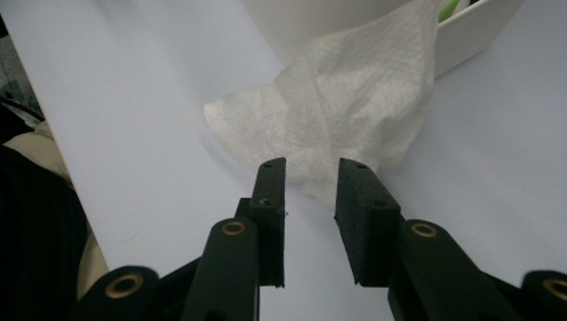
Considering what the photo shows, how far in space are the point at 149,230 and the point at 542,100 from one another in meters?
0.323

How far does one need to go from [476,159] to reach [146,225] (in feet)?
0.861

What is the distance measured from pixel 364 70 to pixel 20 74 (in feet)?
5.457

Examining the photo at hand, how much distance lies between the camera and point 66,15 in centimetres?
34.9

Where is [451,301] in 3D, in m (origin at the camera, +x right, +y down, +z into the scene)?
(0.029, 0.024, 0.049)

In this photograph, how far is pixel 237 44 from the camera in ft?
0.945

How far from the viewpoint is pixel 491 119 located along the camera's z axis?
0.721 feet

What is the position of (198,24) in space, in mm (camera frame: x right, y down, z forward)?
(-90, -144, 306)

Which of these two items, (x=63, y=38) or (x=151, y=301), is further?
(x=63, y=38)

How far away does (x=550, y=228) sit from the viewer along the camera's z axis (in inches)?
7.47

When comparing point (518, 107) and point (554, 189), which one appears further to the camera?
point (518, 107)

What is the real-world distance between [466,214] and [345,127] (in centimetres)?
11.9

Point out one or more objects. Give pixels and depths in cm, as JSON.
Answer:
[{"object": "white tissue", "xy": [334, 121], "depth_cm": 15.3}]

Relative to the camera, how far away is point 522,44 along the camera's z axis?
0.236 metres

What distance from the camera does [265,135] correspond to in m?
0.198

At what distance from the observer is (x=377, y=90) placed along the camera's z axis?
0.144 m

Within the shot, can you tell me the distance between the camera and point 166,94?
28.2 centimetres

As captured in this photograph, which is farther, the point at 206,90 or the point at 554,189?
the point at 206,90
